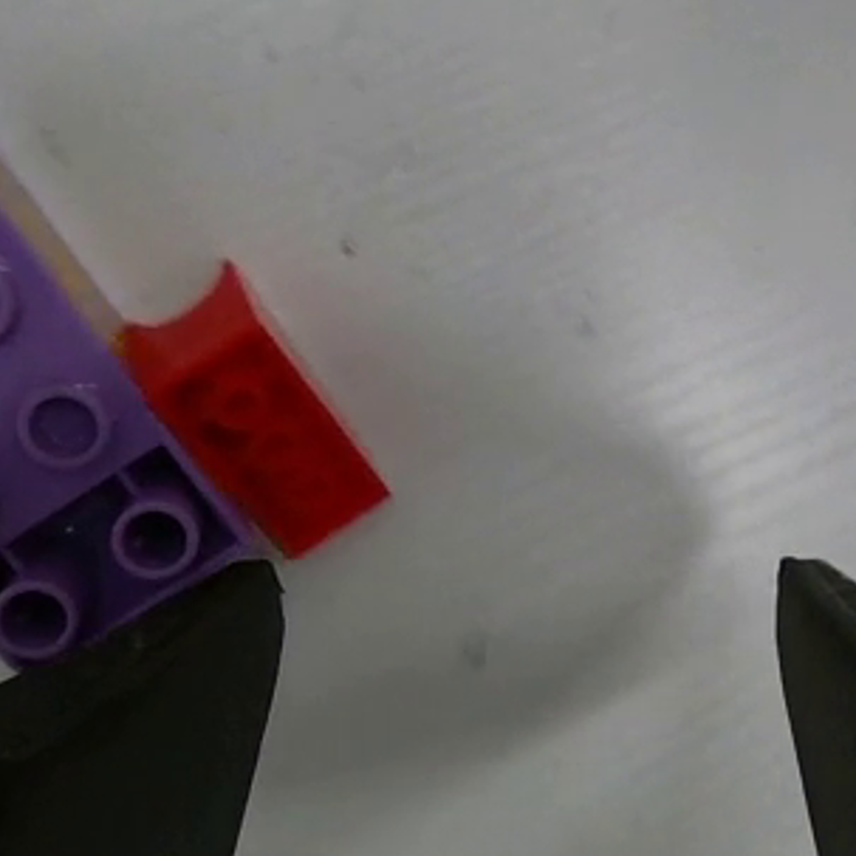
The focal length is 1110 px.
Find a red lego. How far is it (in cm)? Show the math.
Location: (210, 368)
Edges: (180, 317), (331, 536)
Span in the image = sqrt((331 - 180)^2 + (536 - 317)^2) = 266 px
Real span ≈ 3.3 cm
Depth = focal length * real span / span in the image = 1110 * 3.3 / 266 = 13.8 cm
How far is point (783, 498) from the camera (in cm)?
16.8
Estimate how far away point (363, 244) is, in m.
0.143
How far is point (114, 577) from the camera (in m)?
0.129
